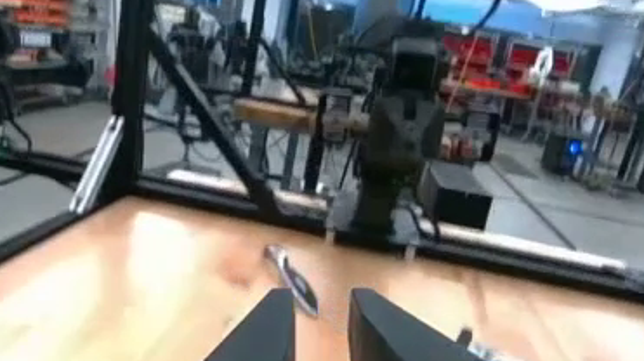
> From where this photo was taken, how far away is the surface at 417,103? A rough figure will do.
0.58 meters
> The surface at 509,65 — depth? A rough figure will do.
5.38 meters
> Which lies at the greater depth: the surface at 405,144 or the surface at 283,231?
the surface at 283,231
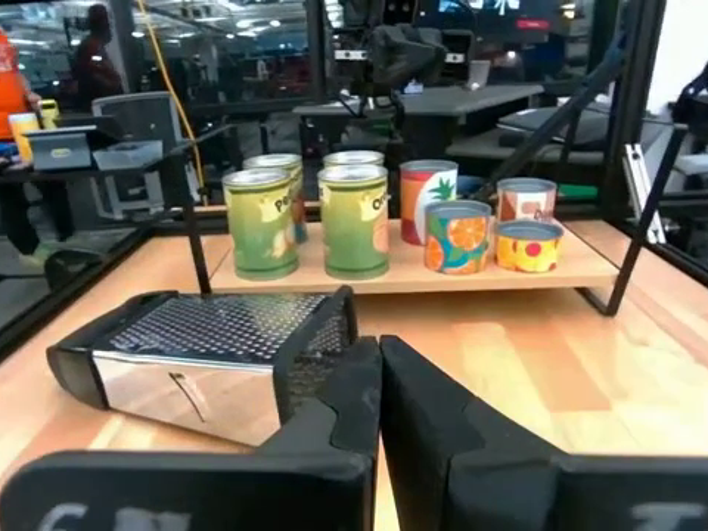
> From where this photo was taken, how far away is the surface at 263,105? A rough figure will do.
3.50 meters
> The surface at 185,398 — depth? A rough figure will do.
0.32 meters
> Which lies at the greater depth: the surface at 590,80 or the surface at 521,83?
the surface at 521,83
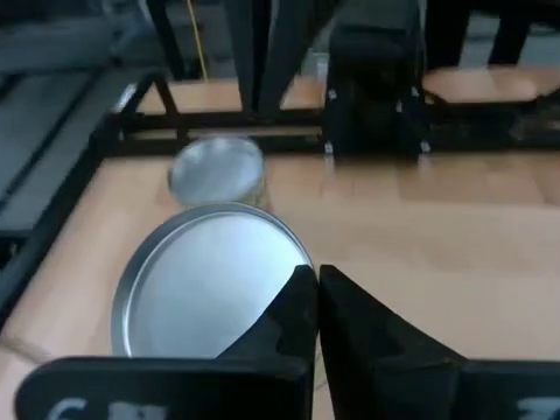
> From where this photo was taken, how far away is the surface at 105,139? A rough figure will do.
0.51 meters
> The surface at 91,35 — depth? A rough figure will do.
2.87 meters
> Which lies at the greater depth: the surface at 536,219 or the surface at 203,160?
the surface at 536,219
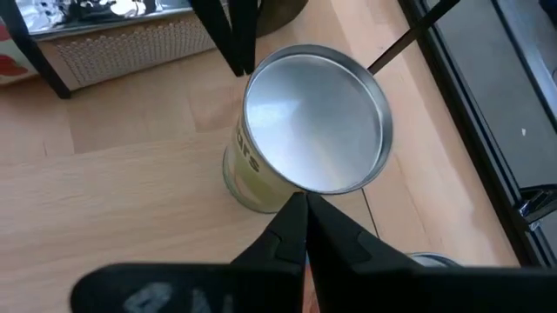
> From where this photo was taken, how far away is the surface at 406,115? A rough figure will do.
0.32 meters
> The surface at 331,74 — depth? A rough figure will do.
0.14 meters
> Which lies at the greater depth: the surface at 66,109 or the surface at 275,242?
the surface at 66,109
